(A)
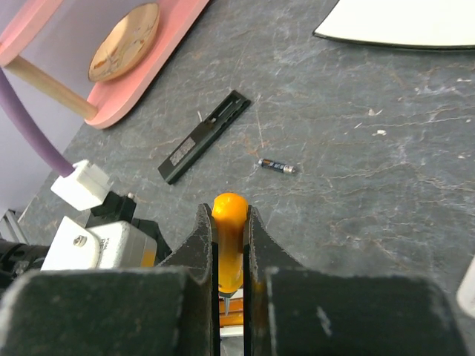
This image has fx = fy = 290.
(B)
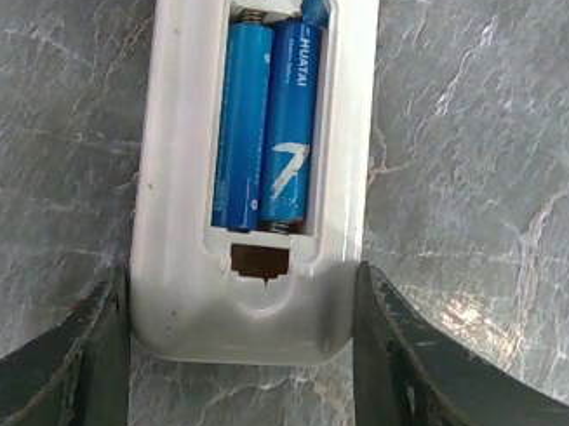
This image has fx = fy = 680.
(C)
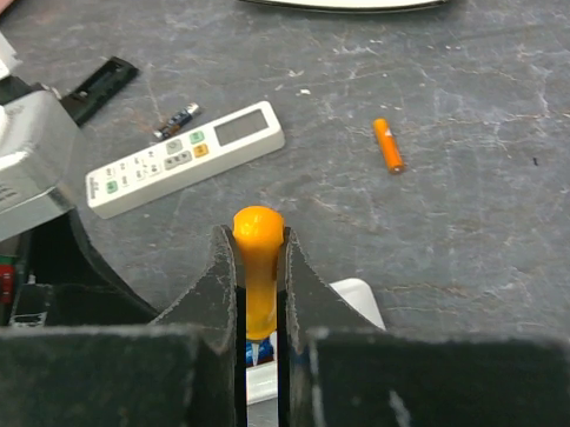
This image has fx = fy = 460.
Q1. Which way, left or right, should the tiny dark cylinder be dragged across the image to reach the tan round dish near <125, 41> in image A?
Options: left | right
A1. left

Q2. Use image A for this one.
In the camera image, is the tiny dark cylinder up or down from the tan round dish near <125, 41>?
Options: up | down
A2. down

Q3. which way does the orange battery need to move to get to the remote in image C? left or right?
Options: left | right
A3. left

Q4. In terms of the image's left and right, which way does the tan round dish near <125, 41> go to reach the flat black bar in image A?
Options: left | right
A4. right

